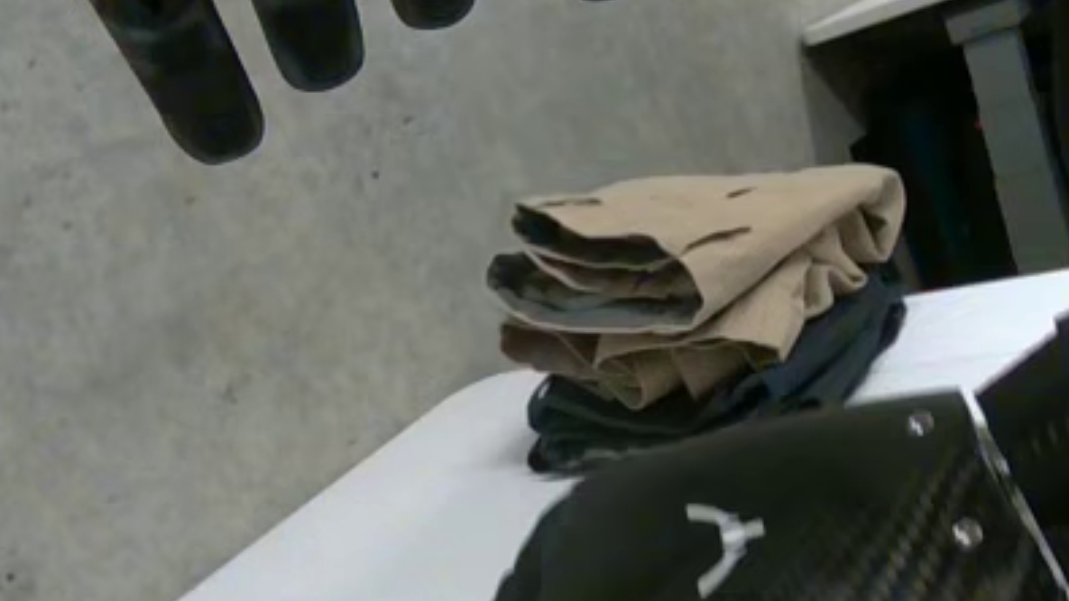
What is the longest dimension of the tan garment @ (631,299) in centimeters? 24.9
